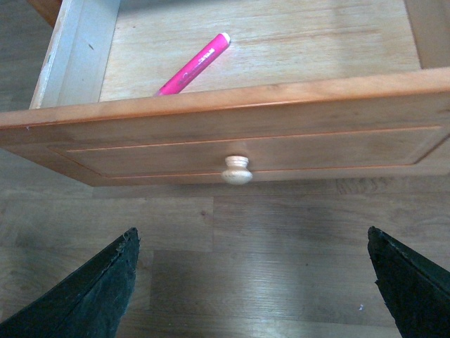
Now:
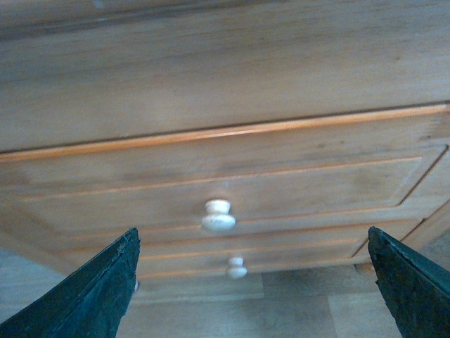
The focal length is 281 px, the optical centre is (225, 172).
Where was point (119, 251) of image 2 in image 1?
on the gripper
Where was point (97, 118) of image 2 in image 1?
out of view
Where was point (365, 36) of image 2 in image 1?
out of view
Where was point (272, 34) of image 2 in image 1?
out of view
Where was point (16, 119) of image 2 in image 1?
out of view
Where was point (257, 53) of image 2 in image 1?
out of view
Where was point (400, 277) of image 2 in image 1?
on the gripper
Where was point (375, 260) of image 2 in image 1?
on the gripper
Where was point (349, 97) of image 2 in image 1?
out of view
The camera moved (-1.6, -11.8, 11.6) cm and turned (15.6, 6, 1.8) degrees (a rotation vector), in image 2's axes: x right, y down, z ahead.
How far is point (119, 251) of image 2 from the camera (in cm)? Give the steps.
Match in image 1: it moves with the camera, so can't triangulate
Depth ≈ 8.4 cm
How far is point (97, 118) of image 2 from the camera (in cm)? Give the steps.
Match in image 1: out of view, so can't triangulate
Depth ≈ 13.5 cm
